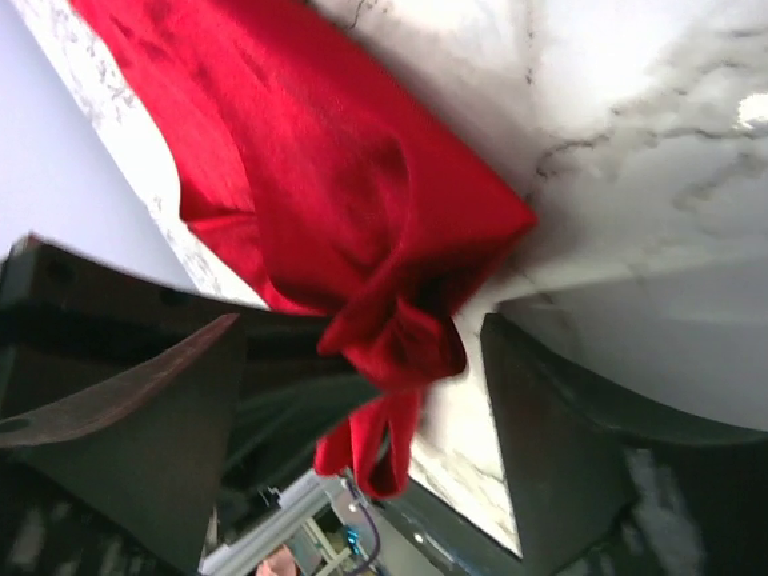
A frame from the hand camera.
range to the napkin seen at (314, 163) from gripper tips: 56 mm
